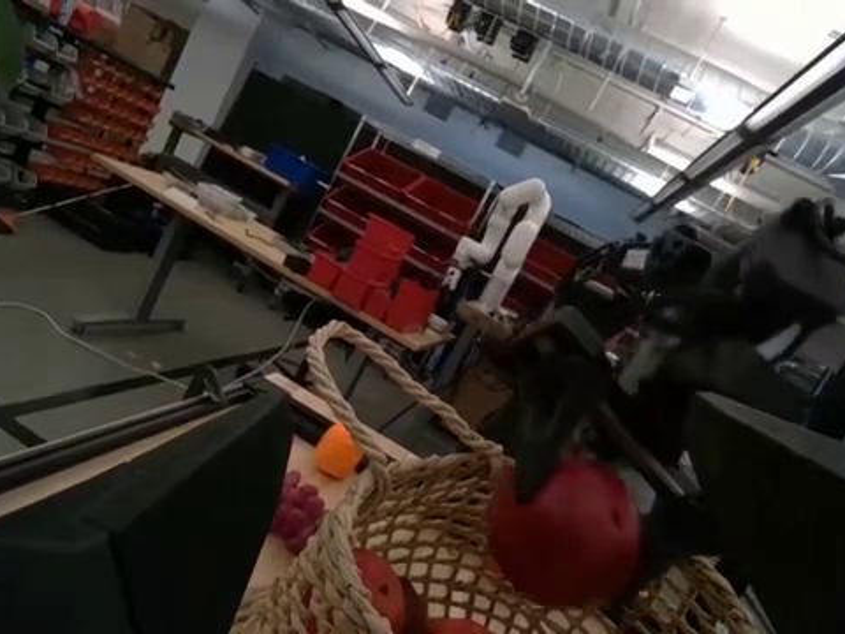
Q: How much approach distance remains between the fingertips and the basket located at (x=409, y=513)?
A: About 25.7 cm.
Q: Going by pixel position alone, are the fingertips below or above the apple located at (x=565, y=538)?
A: The fingertips appear above the apple located at (x=565, y=538) in the picture.
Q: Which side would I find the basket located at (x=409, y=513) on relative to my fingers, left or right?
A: The basket located at (x=409, y=513)? left.
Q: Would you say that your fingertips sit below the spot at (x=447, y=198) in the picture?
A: Yep.
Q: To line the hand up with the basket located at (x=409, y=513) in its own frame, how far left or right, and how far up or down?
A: Go 3.9 cm to the left and 22.4 cm down.
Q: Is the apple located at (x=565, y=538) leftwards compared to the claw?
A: nope
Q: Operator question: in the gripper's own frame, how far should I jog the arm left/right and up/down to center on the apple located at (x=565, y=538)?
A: To line the gripper up with the apple located at (x=565, y=538) in its own frame, it should move 5.0 cm to the right and 14.5 cm down.
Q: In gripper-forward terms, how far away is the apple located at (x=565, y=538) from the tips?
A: 13.8 cm from the fingertips.
